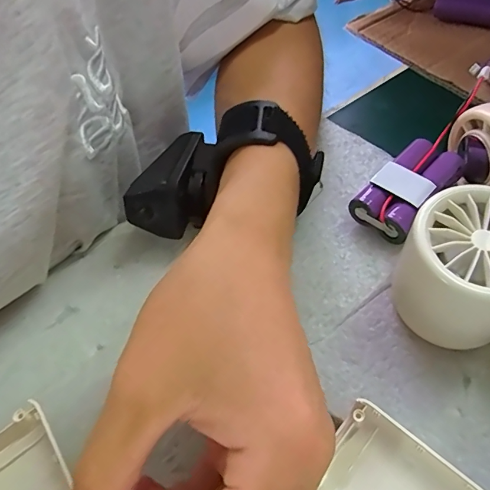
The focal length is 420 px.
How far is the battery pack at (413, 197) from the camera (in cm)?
23.9
